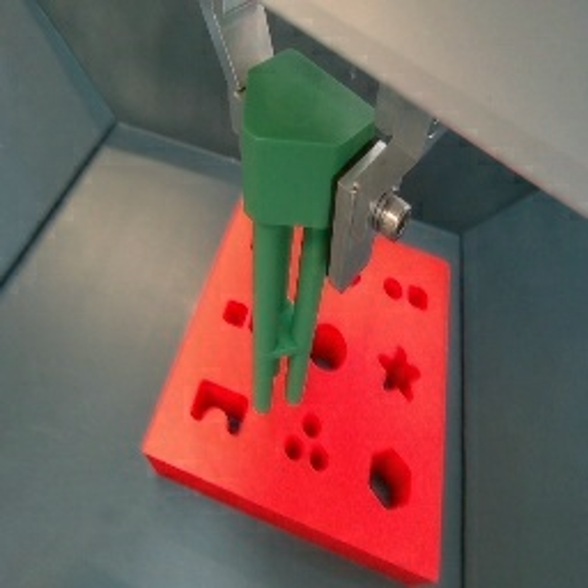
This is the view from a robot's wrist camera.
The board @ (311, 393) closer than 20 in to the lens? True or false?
true

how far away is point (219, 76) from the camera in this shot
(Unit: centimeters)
Looks like 44.1 cm.

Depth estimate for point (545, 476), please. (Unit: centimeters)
Approximately 28.4 cm.

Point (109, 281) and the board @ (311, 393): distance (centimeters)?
About 24.5 cm.

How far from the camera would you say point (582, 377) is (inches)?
It's about 11.6 in away.

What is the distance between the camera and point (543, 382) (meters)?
0.315 m, roughly.

